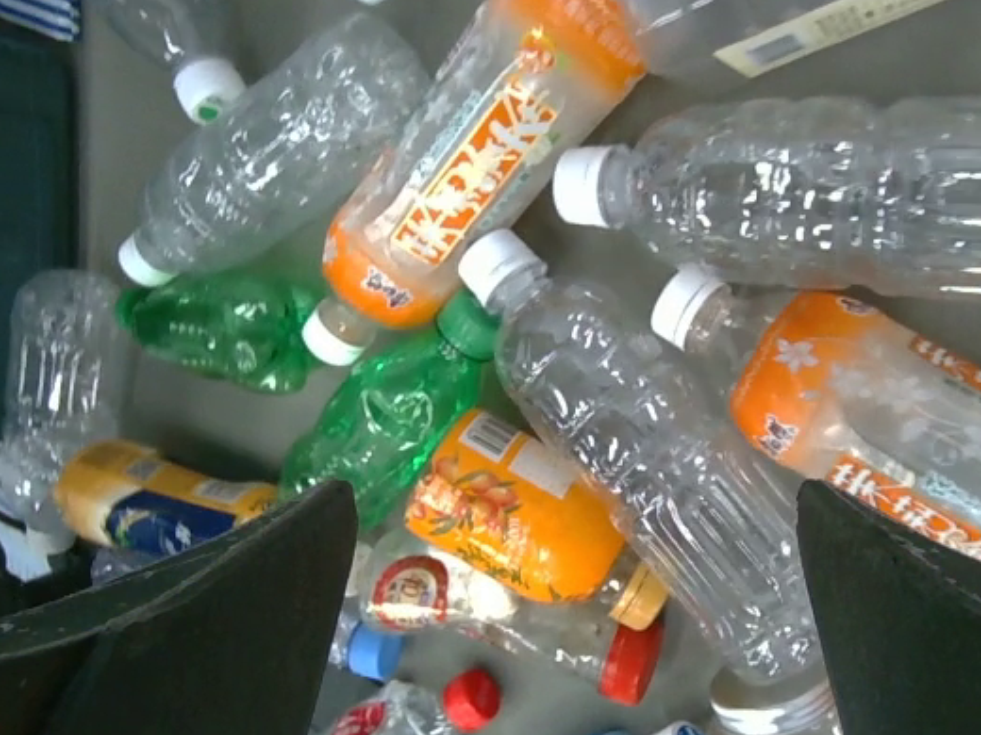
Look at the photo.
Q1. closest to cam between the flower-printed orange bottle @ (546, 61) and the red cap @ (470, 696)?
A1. the flower-printed orange bottle

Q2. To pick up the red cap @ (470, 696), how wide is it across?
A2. 0.030 m

